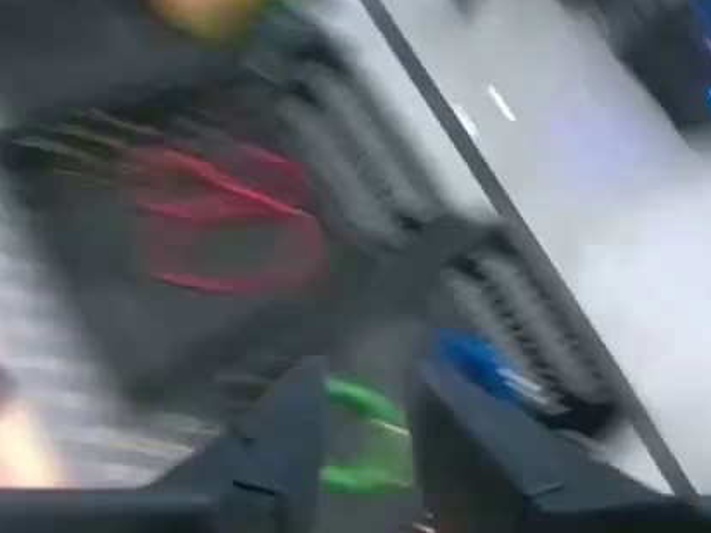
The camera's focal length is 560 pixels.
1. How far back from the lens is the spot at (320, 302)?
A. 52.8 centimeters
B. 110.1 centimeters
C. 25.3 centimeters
C.
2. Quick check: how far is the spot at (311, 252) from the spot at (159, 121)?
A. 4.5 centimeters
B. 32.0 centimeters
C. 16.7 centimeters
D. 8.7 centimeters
D.
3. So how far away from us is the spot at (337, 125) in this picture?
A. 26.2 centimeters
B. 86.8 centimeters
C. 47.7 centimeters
A.
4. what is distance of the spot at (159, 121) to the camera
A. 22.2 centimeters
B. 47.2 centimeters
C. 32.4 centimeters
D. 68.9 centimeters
A.
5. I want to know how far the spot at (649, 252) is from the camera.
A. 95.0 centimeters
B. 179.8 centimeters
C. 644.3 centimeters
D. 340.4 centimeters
B.
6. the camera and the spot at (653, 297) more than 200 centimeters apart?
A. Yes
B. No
B.
